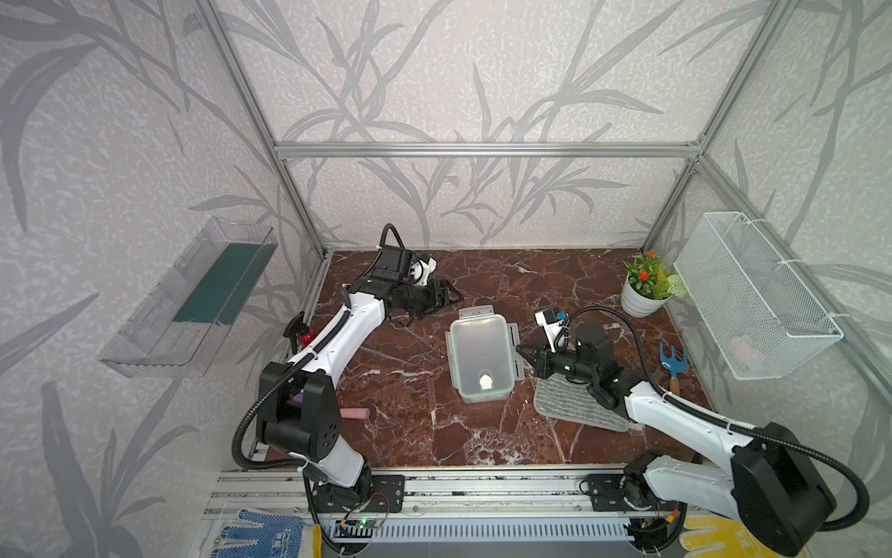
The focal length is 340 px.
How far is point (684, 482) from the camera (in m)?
0.560
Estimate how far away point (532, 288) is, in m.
1.123
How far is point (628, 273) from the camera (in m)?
1.001
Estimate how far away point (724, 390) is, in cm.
90.6
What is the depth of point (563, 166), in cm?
103.0
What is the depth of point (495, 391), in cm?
82.7
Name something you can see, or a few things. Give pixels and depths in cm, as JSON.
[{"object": "white wire basket", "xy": [772, 321], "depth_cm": 62.1}, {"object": "potted plant white pot", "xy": [633, 303], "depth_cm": 99.0}, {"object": "green sponge pad", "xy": [223, 295], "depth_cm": 63.8}, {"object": "aluminium frame rails", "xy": [696, 150], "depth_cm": 95.2}]
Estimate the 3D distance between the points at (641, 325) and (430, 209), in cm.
75.7
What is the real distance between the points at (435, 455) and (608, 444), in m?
0.416
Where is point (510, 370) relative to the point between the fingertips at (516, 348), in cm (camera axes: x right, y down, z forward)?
-1.3, 5.6, 0.6
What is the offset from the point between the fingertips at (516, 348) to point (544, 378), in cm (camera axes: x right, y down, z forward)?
4.7, 4.6, -9.1
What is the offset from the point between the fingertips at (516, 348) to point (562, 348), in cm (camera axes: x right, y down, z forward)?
8.8, -1.7, -8.3
